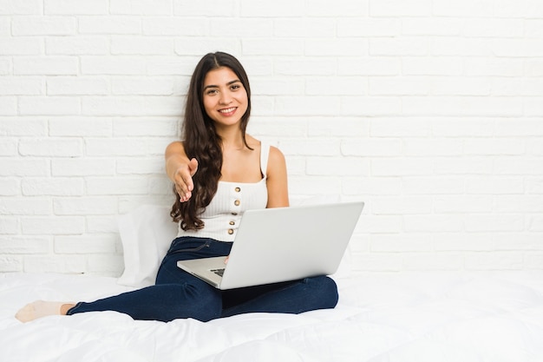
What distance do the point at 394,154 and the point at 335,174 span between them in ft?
0.84

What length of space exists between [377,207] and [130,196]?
1004 millimetres

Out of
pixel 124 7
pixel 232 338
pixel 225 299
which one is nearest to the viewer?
pixel 232 338

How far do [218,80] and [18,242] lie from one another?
103 centimetres

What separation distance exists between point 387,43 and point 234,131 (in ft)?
2.32

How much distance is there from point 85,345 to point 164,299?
367mm

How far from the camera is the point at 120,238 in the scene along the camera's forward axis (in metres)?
2.29

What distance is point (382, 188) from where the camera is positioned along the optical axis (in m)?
2.33

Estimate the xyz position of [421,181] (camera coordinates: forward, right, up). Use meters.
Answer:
(2.34, 0.62, 0.00)

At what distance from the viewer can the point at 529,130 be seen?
7.66ft

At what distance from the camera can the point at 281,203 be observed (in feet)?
7.06

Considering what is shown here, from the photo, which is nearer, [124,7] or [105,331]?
[105,331]

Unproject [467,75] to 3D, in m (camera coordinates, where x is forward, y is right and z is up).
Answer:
(2.31, 0.80, 0.43)

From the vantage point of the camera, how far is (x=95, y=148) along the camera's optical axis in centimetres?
225

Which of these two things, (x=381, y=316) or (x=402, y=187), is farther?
(x=402, y=187)

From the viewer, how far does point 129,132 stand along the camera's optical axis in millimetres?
2246

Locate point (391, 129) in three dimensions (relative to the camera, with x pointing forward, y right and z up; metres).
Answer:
(2.30, 0.49, 0.21)

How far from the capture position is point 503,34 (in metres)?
2.30

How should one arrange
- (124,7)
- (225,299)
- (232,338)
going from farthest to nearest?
(124,7)
(225,299)
(232,338)

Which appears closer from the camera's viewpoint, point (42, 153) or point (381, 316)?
point (381, 316)

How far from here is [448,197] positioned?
92.4 inches

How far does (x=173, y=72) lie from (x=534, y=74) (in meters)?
1.47

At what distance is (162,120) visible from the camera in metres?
2.25
